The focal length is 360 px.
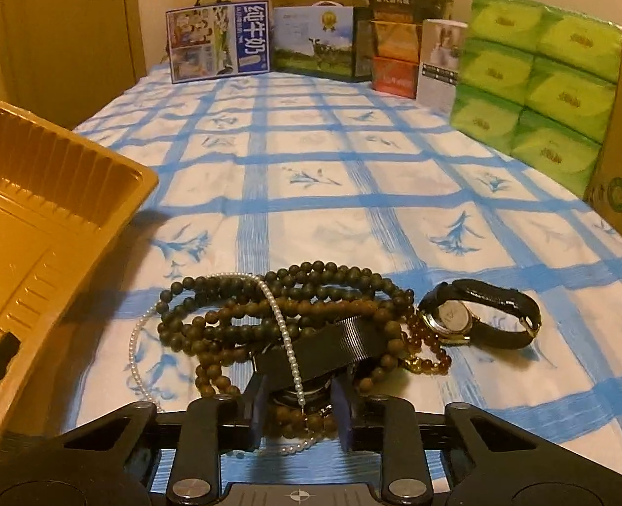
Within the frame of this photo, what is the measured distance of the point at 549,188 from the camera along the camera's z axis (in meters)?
0.395

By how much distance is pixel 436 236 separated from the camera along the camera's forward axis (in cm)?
29.6

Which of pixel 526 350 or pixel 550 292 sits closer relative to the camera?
pixel 526 350

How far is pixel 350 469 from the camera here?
14.5 centimetres

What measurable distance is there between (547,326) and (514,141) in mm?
355

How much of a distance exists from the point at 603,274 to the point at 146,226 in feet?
1.374

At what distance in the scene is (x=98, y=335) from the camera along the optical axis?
20.7 centimetres

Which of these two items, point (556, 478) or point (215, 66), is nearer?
point (556, 478)

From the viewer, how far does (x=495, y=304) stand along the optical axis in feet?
0.610

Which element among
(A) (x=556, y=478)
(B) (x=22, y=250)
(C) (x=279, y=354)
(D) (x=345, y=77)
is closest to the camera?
(A) (x=556, y=478)

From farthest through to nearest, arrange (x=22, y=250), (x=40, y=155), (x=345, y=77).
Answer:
(x=345, y=77)
(x=40, y=155)
(x=22, y=250)

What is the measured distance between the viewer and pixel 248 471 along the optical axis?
14.4 centimetres

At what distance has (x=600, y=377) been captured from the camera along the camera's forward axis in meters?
0.173

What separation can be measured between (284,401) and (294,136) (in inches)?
15.94

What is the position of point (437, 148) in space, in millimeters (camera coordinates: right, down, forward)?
(172, -145, 471)

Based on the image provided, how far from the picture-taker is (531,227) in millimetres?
315

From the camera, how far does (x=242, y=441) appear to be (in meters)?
0.083

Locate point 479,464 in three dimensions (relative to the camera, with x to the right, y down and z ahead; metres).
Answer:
(0.033, 0.040, 0.057)

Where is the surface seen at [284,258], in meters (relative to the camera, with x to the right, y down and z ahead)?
(-0.019, 0.004, 0.270)

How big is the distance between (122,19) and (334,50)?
1.400m

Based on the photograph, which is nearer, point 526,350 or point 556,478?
point 556,478

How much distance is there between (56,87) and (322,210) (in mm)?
2139

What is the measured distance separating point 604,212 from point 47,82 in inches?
94.94
